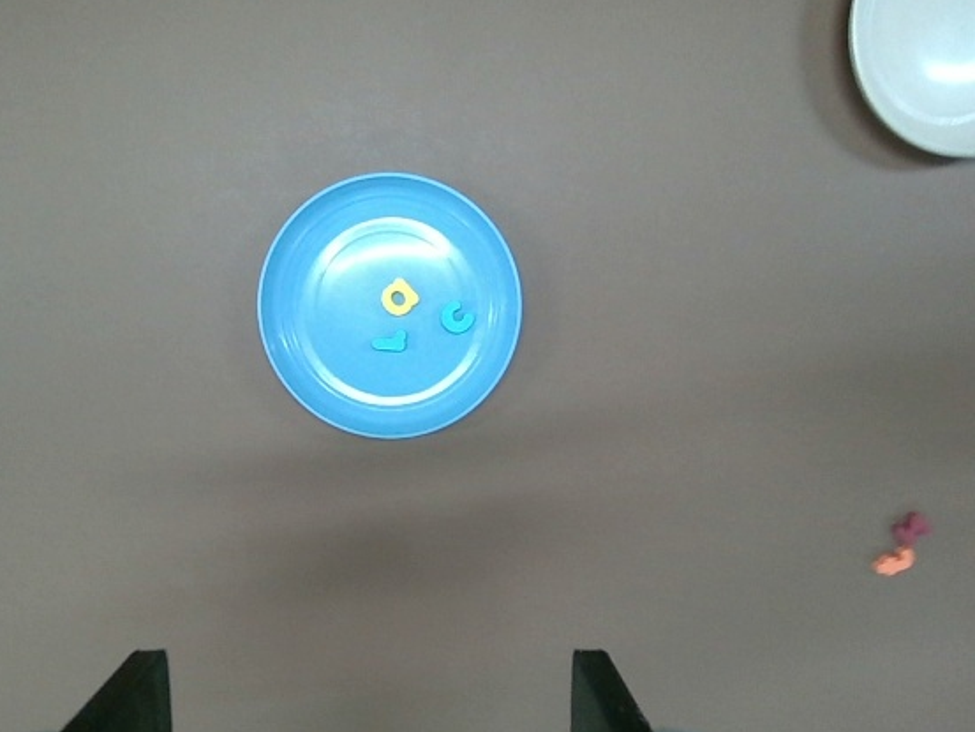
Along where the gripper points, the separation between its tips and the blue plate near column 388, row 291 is 37.4 centimetres.
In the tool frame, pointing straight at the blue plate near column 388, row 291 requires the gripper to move up.
